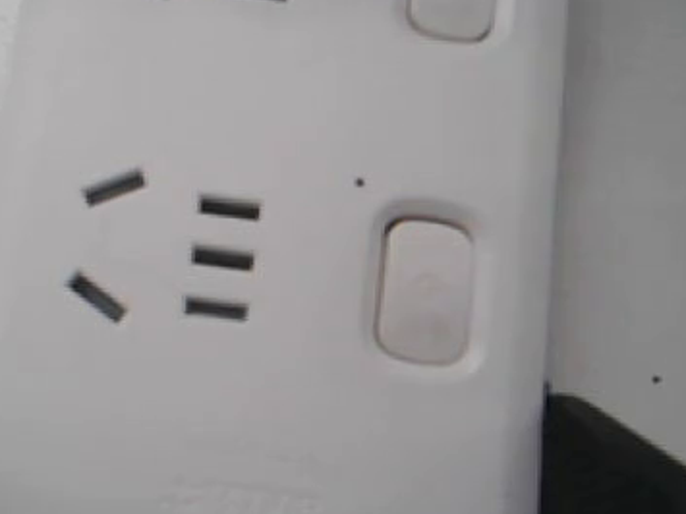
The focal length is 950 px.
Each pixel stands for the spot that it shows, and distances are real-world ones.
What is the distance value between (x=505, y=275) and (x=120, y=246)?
0.149 ft

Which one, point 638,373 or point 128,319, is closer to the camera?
point 128,319

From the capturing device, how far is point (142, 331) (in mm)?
105

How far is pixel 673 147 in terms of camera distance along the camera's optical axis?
157mm

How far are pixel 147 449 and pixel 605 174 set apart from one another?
0.09m

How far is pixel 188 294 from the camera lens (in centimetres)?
10.7

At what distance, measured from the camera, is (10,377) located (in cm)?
10.2

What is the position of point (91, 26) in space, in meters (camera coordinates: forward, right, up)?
(0.112, -0.030, 0.028)

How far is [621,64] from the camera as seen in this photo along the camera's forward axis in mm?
158

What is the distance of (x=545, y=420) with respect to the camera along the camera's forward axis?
118 millimetres

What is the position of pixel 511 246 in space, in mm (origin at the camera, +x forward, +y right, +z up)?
(117, 20, 1)

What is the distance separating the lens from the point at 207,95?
11.3cm

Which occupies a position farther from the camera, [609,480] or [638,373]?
[638,373]

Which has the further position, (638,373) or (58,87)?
(638,373)

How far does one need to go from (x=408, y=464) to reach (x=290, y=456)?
0.52 inches

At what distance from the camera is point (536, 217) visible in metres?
0.12

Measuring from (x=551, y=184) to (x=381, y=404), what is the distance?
0.118ft

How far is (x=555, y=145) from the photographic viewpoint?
0.12 metres

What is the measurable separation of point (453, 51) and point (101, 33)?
0.04 m

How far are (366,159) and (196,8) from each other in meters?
0.03

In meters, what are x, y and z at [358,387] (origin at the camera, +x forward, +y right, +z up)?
(0.109, 0.002, -0.015)
